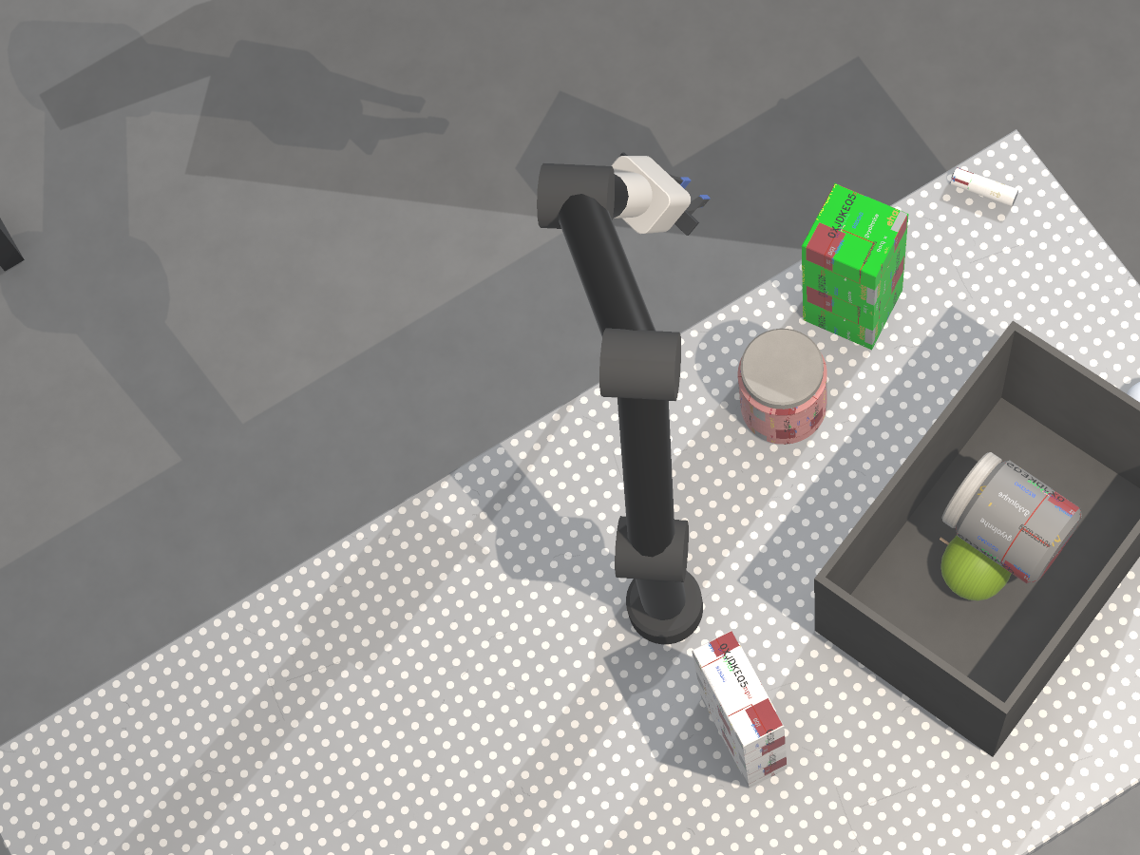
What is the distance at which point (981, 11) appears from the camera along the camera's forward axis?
3.19 meters

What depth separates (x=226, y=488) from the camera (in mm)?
3059

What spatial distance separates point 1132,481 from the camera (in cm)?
218.0

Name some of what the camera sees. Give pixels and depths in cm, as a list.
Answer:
- box (853,265): 210.5 cm

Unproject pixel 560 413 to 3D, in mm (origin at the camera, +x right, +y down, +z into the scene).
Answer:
(-10, -14, 2272)

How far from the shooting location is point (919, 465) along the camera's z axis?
2071 millimetres

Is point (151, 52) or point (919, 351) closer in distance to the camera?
point (919, 351)

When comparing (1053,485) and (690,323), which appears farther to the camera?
(690,323)

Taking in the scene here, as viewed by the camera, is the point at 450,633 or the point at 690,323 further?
the point at 690,323

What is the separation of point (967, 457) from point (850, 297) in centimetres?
19.4

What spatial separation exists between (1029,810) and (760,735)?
0.30 metres

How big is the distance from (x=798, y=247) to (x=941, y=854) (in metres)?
1.19

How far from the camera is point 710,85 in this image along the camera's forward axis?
10.482ft

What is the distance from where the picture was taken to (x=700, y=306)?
308.1 centimetres

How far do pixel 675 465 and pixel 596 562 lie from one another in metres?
0.12

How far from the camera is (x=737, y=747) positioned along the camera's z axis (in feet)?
6.63

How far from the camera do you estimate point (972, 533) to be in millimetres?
2063

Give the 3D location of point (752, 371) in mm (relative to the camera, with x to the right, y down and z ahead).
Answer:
(170, -52, 2154)
